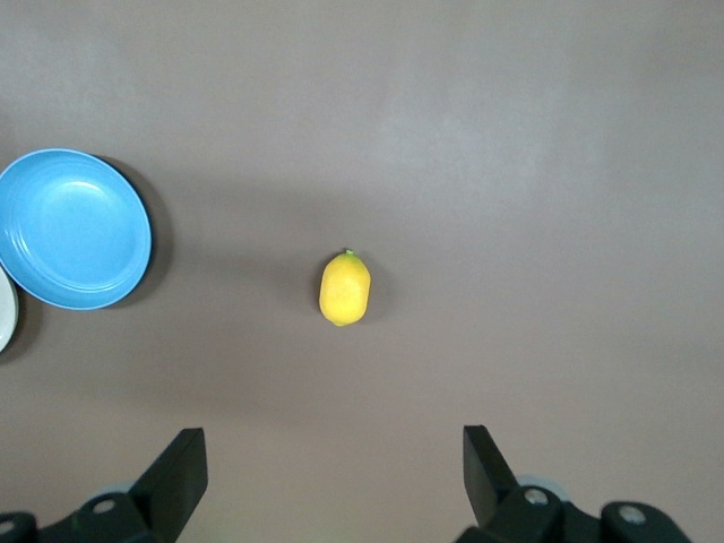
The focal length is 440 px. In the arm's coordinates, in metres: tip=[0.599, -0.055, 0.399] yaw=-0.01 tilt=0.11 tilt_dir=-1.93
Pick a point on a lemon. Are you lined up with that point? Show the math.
Lemon: at (345, 277)
Where the gripper would land: (364, 252)
Offset right in the image ≈ -0.021 m
Offset up in the image ≈ -0.020 m
Image right, in the arm's axes = (cos(yaw), sin(yaw)) = (cos(-0.01), sin(-0.01)) = (1.000, -0.010)
Image up, in the arm's axes = (-sin(yaw), cos(yaw)) = (0.010, 1.000)
Move = offset right × image right + offset up × image up = -0.021 × (1.000, -0.010) + (-0.020) × (0.010, 1.000) = (-0.021, -0.020) m
New position = tip + move = (0.599, -0.055) + (-0.021, -0.020) = (0.578, -0.075) m
Distance to move = √((-0.021)² + (-0.020)²) = 0.029 m
Lined up (within 0.02 m)? 0.029 ≥ 0.02, so no
